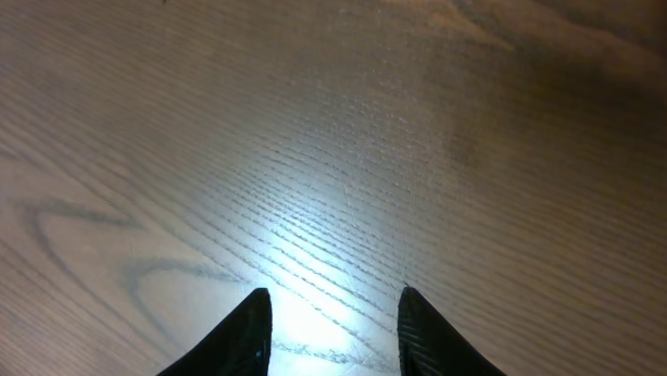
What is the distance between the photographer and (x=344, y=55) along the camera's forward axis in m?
0.19

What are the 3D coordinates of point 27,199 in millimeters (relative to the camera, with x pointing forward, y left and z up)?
(274, 239, -9)

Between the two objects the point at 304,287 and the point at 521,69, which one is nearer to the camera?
the point at 521,69

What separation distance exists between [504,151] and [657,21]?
0.08 metres

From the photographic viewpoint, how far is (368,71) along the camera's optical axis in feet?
0.62

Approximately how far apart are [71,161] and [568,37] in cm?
31.9

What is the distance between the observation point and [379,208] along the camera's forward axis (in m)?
0.20

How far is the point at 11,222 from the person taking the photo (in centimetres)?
28.3

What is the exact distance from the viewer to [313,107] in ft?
0.65

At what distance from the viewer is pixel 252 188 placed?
0.22m

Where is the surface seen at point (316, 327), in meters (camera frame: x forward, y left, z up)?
(0.219, 0.010, -0.087)

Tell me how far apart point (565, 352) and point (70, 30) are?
1.187 feet

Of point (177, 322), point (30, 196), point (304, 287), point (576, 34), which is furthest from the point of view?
point (30, 196)

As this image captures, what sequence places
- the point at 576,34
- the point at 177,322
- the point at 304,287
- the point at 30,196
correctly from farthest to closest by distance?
the point at 30,196, the point at 177,322, the point at 304,287, the point at 576,34

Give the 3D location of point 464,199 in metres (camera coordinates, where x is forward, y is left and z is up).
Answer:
(0.184, -0.069, -0.006)

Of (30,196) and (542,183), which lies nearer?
(542,183)

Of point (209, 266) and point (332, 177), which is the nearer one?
point (332, 177)

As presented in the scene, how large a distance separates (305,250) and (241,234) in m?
0.04

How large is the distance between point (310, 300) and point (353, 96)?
12.5cm

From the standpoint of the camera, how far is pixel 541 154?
17.1 centimetres

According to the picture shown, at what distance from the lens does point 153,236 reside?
0.24 m

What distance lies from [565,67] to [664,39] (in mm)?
38

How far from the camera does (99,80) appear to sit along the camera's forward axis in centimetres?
23.8
